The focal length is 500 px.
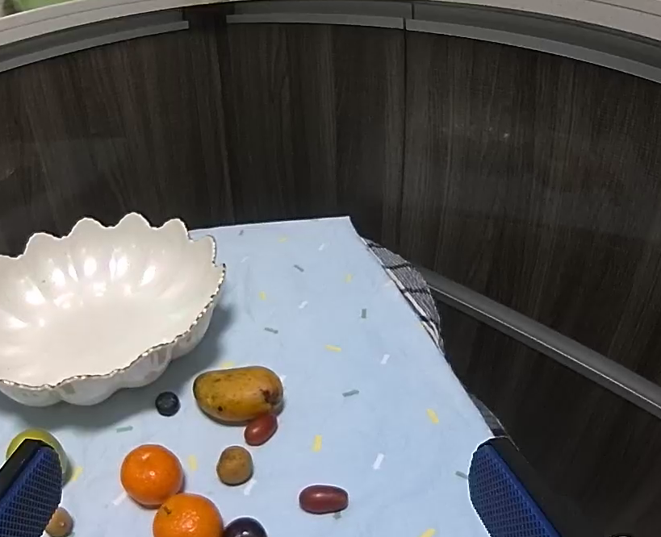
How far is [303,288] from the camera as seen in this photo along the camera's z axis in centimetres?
54.1

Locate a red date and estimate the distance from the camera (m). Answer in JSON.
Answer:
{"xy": [323, 498], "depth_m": 0.307}

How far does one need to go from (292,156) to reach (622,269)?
19.69 inches

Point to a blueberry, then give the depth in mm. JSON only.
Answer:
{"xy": [167, 404], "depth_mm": 383}

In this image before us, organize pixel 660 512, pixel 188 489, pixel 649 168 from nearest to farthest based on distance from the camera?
pixel 188 489, pixel 649 168, pixel 660 512

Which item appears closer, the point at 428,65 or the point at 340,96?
the point at 428,65

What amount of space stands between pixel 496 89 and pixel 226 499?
461mm

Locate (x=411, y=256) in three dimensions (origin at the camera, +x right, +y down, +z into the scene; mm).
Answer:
(109, -17, 667)

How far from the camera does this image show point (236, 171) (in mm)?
878

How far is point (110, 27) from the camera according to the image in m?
0.622

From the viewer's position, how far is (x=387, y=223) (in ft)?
2.207

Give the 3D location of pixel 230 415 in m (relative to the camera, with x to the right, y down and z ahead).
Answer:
(-0.076, 0.114, 0.368)

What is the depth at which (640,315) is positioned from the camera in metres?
0.455

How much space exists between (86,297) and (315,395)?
0.958 feet

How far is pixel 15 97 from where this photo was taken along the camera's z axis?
557 mm

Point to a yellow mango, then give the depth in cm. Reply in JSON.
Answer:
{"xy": [238, 393], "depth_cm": 36.8}

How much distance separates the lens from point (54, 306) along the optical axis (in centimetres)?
49.3

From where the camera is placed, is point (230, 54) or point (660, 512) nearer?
point (660, 512)

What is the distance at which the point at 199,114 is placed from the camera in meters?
0.801

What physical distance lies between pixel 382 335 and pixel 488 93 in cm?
27.9

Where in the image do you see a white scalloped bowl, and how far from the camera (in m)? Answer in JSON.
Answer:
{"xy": [89, 307], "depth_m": 0.499}
